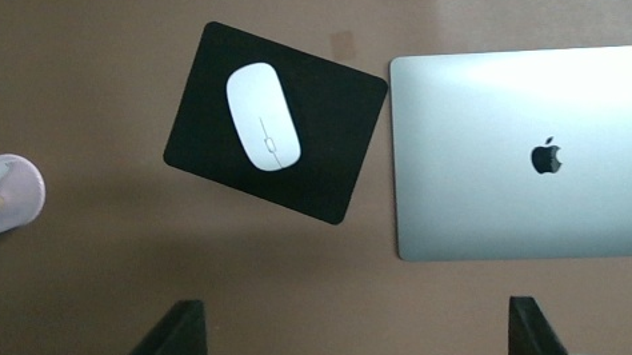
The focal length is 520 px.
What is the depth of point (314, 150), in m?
0.54
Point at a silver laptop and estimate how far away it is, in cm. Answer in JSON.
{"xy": [538, 154], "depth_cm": 52.1}
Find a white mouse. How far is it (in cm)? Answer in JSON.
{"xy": [264, 127], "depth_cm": 52.5}
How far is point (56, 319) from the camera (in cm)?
57.5
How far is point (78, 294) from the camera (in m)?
0.57
